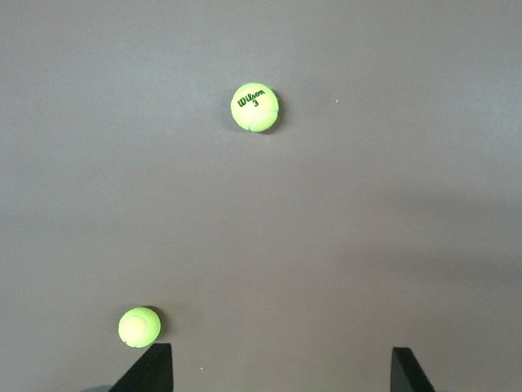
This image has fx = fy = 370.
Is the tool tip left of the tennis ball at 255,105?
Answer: no
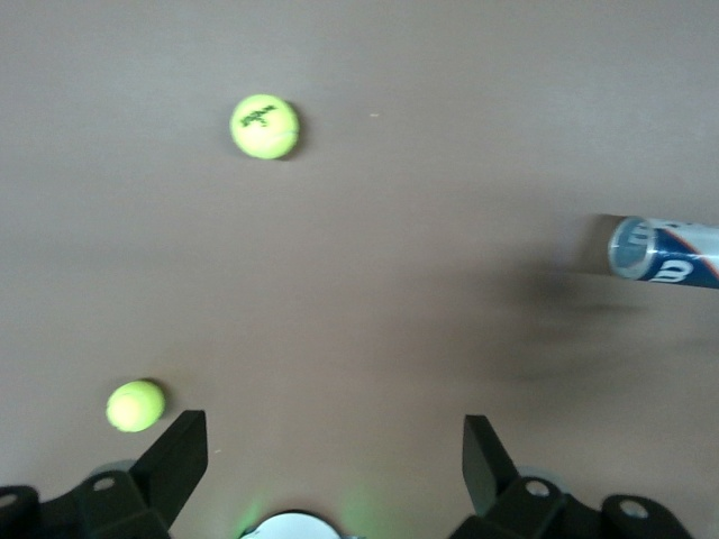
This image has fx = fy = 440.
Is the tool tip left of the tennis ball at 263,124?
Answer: no
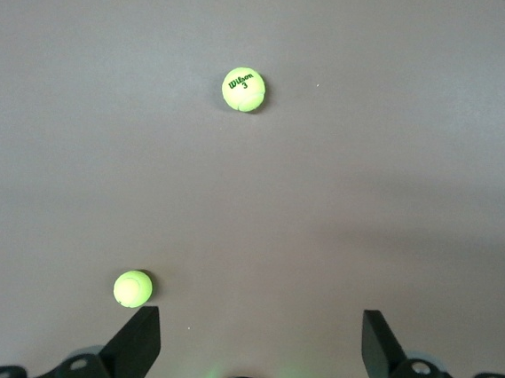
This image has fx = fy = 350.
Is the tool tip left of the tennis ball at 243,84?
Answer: no
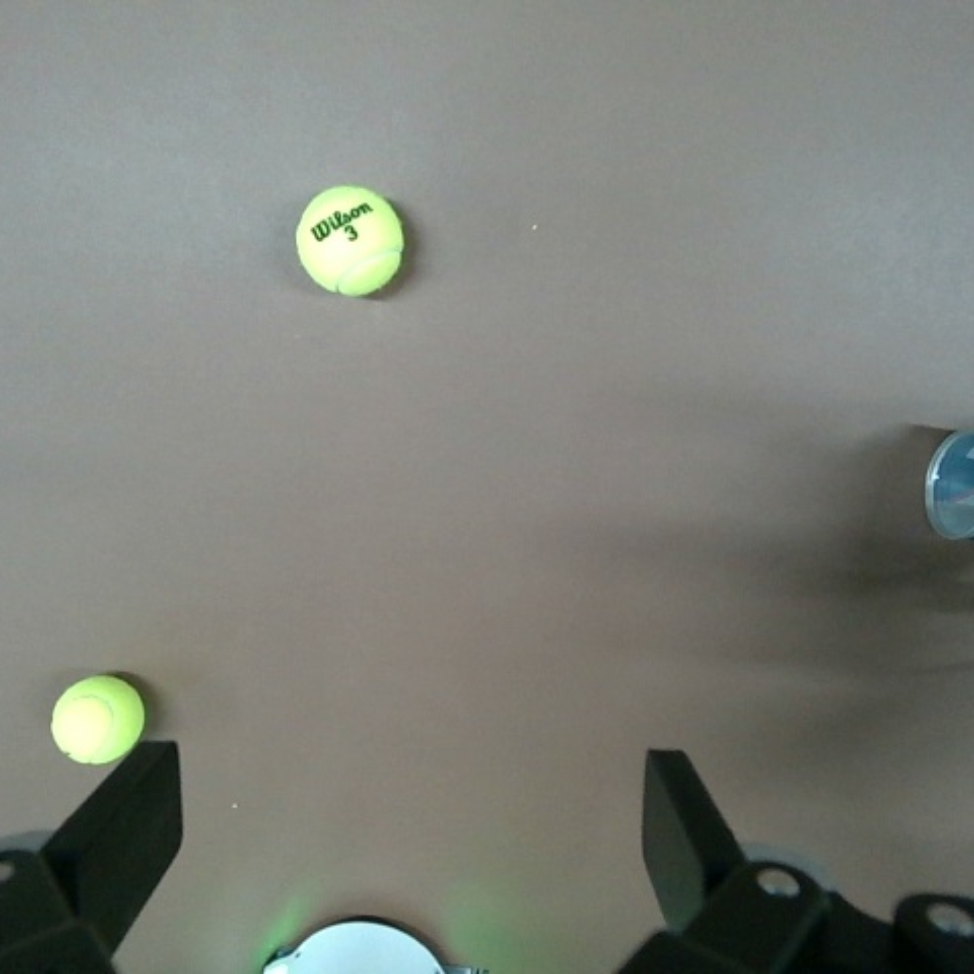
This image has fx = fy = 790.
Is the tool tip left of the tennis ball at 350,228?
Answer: no
